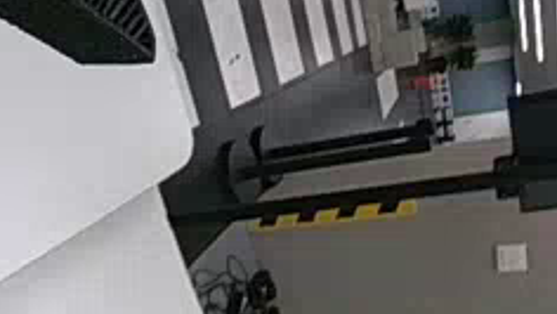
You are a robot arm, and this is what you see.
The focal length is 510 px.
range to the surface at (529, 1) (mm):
9864
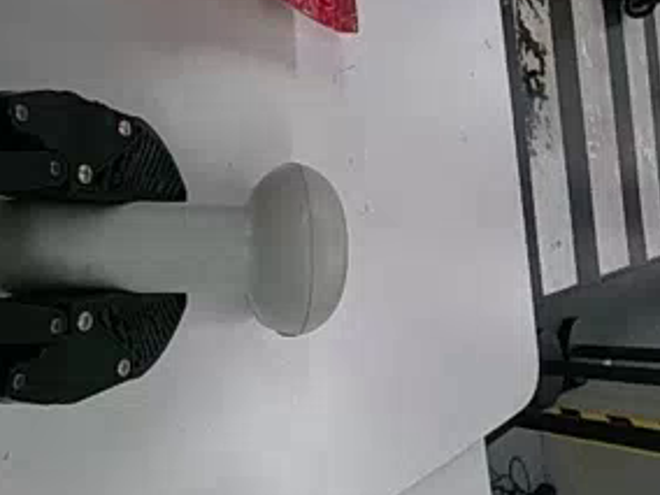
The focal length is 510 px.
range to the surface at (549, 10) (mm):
2453
